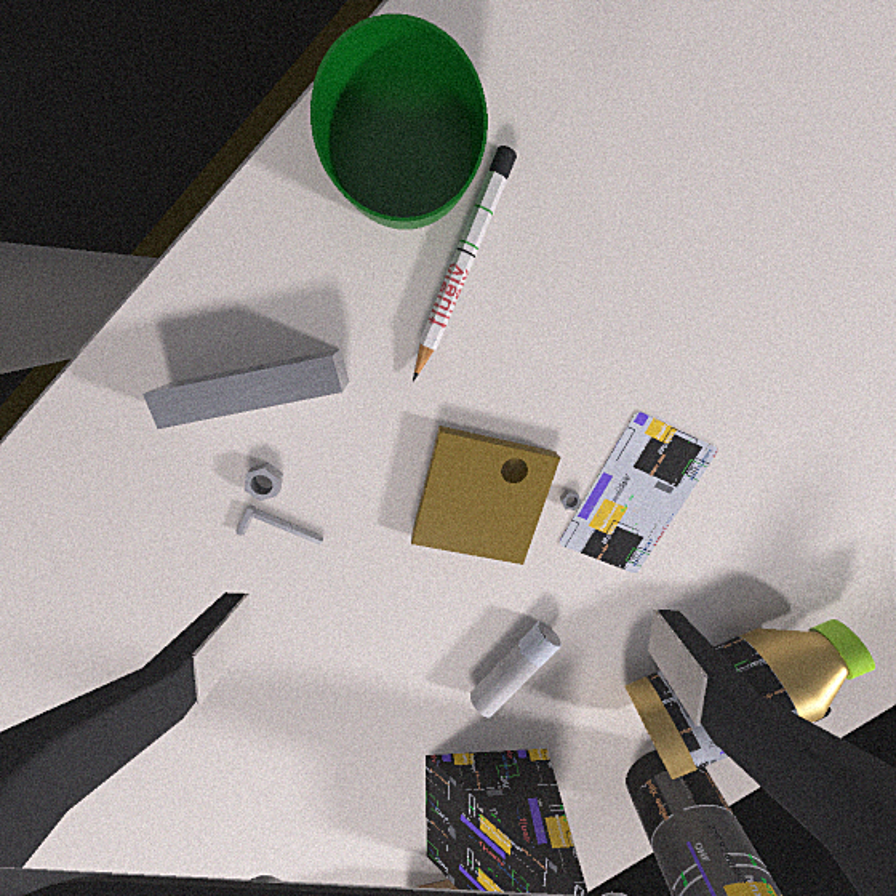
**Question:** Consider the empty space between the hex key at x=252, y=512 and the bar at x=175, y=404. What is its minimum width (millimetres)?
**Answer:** 52 mm

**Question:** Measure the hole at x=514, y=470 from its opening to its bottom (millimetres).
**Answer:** 7 mm

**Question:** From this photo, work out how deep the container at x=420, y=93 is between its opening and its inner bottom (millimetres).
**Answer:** 33 mm

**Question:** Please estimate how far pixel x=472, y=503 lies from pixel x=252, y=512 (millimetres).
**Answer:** 115 mm

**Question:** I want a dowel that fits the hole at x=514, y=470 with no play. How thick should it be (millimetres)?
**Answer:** 14 mm

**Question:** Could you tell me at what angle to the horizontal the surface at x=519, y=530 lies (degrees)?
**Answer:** 0°

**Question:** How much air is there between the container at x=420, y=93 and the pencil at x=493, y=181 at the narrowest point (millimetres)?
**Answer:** 6 mm

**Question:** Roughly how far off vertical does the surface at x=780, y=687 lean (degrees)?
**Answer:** 47°

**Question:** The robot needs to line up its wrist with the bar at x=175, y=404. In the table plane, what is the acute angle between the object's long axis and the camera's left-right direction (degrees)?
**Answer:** 11°

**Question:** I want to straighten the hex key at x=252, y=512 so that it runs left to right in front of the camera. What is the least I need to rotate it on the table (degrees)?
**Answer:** 29°

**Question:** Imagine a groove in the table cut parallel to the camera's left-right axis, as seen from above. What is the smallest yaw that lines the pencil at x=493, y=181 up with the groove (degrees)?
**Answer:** 67°

